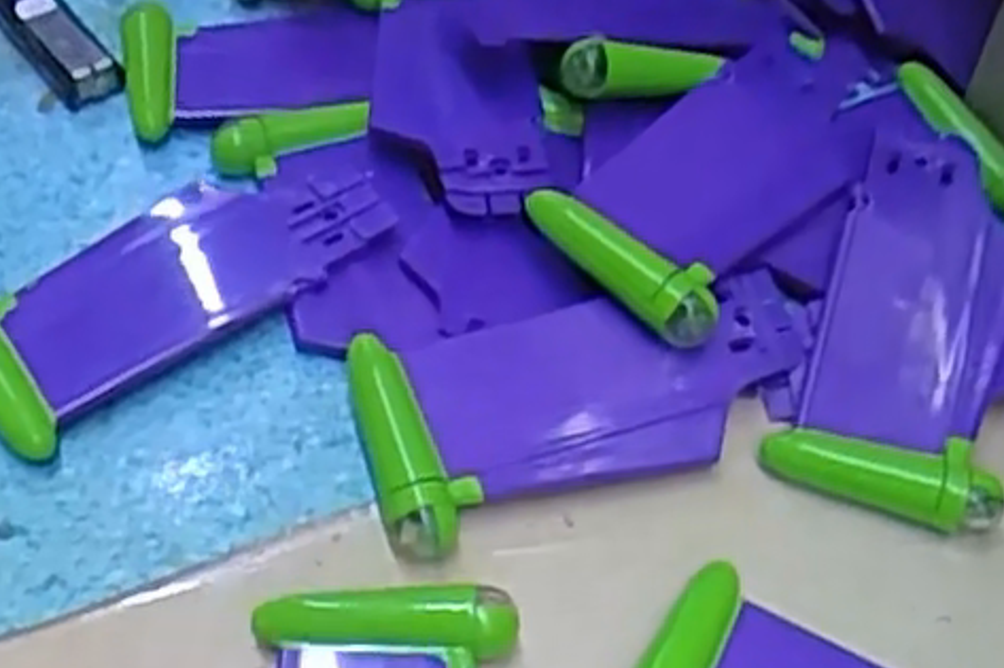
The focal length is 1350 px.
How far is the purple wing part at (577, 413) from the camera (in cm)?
26.1
